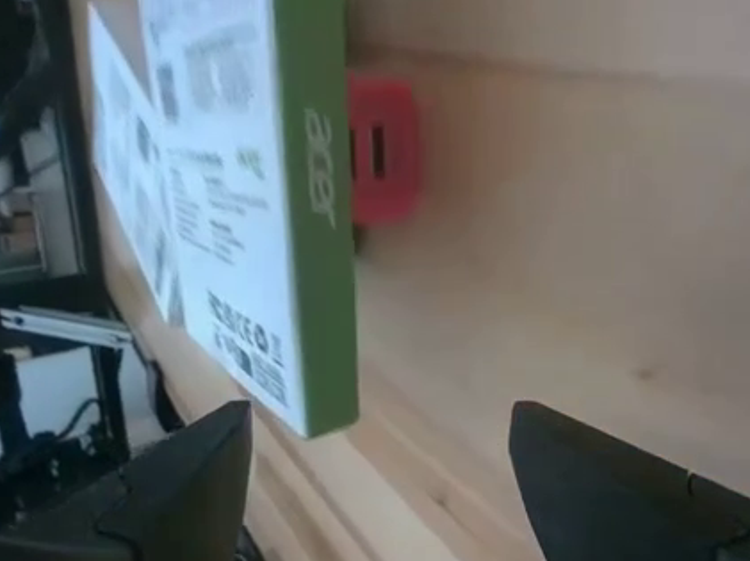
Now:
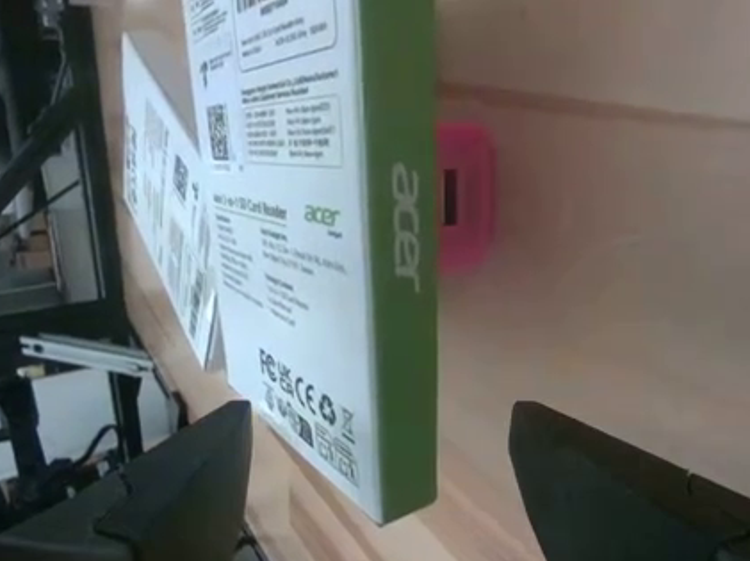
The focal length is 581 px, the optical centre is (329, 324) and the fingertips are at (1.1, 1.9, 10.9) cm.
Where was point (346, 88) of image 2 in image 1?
[262, 37]
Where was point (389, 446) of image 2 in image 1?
[311, 366]
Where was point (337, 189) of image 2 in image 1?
[260, 134]
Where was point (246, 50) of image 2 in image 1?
[186, 10]
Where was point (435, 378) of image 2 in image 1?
[353, 304]
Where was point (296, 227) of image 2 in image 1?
[230, 171]
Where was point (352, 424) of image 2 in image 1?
[280, 348]
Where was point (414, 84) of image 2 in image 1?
[323, 35]
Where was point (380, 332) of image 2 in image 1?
[299, 261]
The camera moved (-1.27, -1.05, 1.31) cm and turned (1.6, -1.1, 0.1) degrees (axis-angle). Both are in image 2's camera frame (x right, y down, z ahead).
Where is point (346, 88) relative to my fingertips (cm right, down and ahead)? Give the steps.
Match in image 1: (262, 37)
Lens distortion: small
Without the rotation = (262, 37) rotated by (-1.6, 1.1, -0.1) degrees = (274, 58)
Parallax in x = 274 − 346 = -72 px
Pixels from centre = 274 − 329 = -55 px
Depth = (focal length × move right − pixels from centre × move ahead) / parallax = (581 × (-1.27) − (-55) × 1.31) / (-72) = (-737.87 − (-72.05)) / (-72) = -665.82 / (-72) = 9.2 cm
Right of the camera = (x − centre x) × depth / focal length = (346 − 329) × 9.2 / 581 = 0.3 cm
Down from the camera = (y − centre y) × depth / focal length = (88 − 324) × 9.2 / 581 = -3.7 cm
From the fingertips = (right, down, depth) − fingertips = (0.3, -3.7, 9.2) − (1.1, 1.9, 10.9) = (-0.8, -5.6, -1.7) cm
Between the fingers? no
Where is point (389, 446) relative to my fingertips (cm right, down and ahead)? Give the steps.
Match in image 1: (311, 366)
Lens distortion: small
Without the rotation = (311, 366) rotated by (-1.6, 1.1, -0.1) degrees = (322, 382)
Parallax in x = 322 − 389 = -67 px
Pixels from centre = 322 − 329 = -7 px
Depth = (focal length × move right − pixels from centre × move ahead) / parallax = (581 × (-1.27) − (-7) × 1.31) / (-67) = (-737.87 − (-9.17)) / (-67) = -728.7 / (-67) = 10.9 cm
Right of the camera = (x − centre x) × depth / focal length = (389 − 329) × 10.9 / 581 = 1.1 cm
Down from the camera = (y − centre y) × depth / focal length = (446 − 324) × 10.9 / 581 = 2.3 cm
From the fingertips = (right, down, depth) − fingertips = (1.1, 2.3, 10.9) − (1.1, 1.9, 10.9) = (0.0, 0.4, 0.0) cm
Between the fingers? yes
